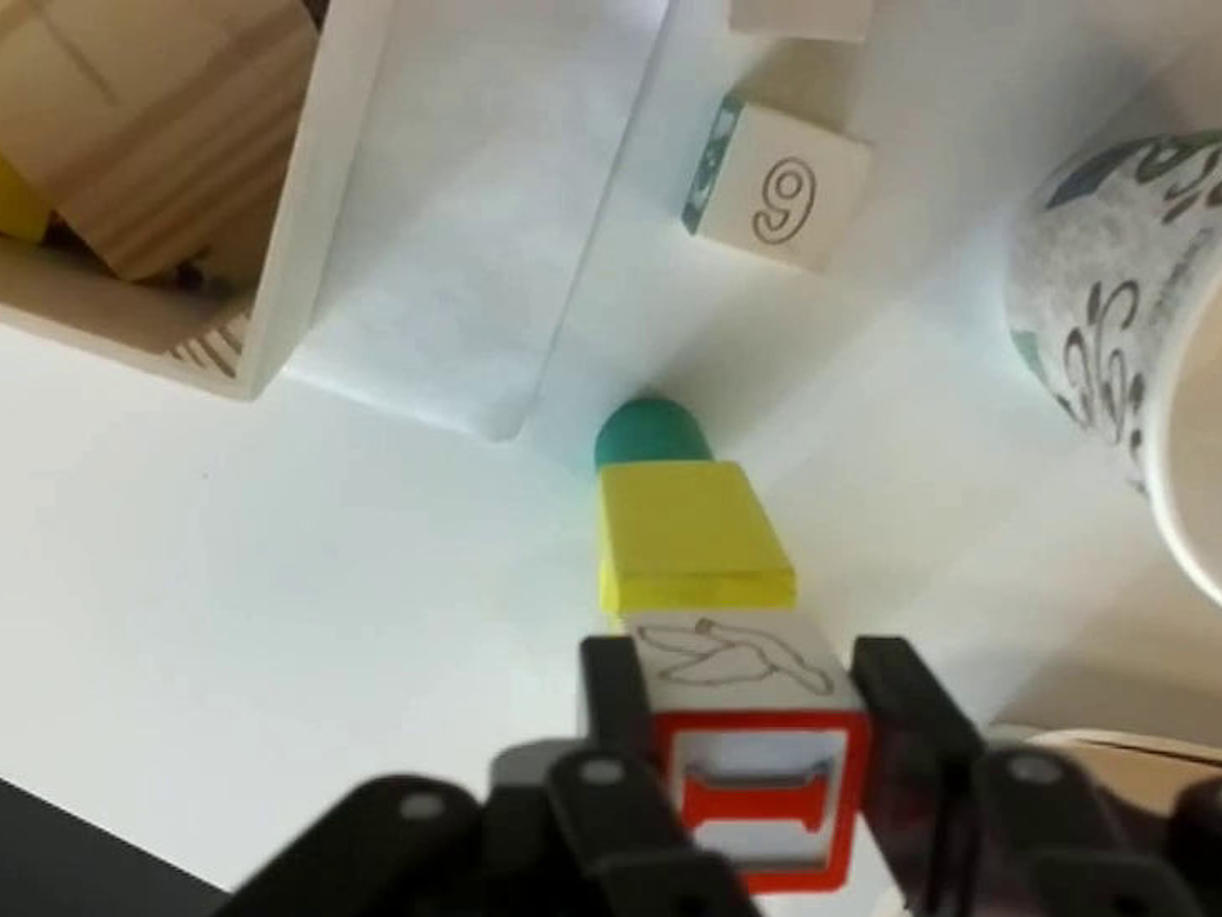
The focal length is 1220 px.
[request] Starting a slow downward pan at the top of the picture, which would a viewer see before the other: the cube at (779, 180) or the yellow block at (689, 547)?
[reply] The cube
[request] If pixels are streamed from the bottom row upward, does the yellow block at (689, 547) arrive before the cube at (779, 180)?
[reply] Yes
